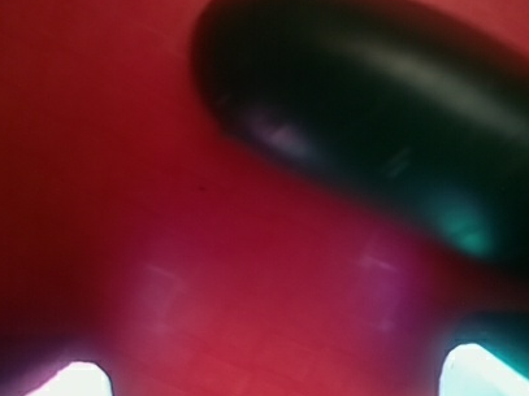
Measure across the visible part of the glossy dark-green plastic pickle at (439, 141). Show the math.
Real size ≈ 3.0 cm
Edge pixels: (402, 217), (491, 37)
Size in the image = sqrt((491 - 402)^2 + (217 - 37)^2) = 201 px
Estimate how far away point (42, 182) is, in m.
0.07
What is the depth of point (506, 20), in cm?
6.3
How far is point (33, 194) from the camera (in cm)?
6.7
